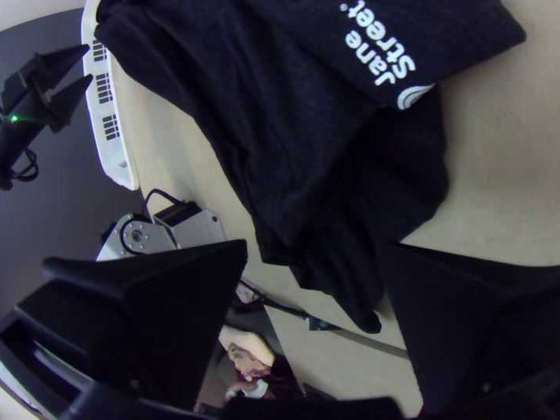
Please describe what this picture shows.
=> A black garment with white "Jane Street" lettering lies on a pale surface in front of a gripper's open black jaws, with a second black gripper and some white equipment in view.
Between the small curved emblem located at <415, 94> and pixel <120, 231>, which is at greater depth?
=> Pixel <120, 231> is deeper.
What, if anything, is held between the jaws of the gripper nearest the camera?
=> Nothing appears to be held.
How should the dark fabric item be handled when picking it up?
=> Pinch a fold of the fabric gently and lift it slowly so that it does not snag.
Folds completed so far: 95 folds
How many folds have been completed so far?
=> 95 folds
